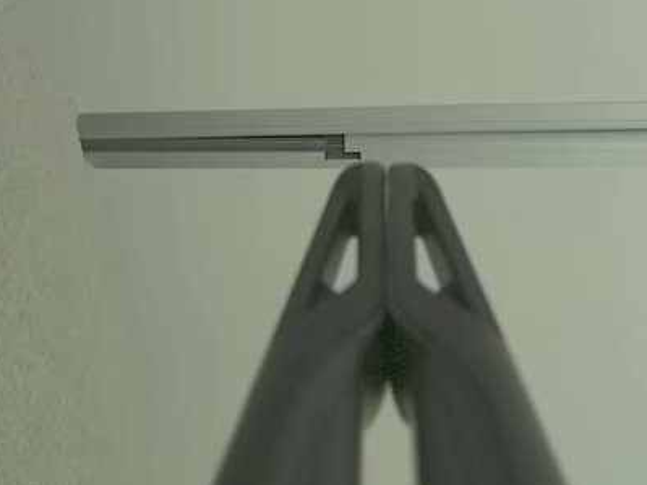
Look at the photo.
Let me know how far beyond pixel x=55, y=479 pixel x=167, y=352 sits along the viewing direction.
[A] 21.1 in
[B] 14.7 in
[A] 21.1 in
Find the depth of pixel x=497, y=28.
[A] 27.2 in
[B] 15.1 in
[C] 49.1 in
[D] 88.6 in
[A] 27.2 in
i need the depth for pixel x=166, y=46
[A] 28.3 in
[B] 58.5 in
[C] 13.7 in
[A] 28.3 in
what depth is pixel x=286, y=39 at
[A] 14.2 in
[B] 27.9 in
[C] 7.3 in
[B] 27.9 in
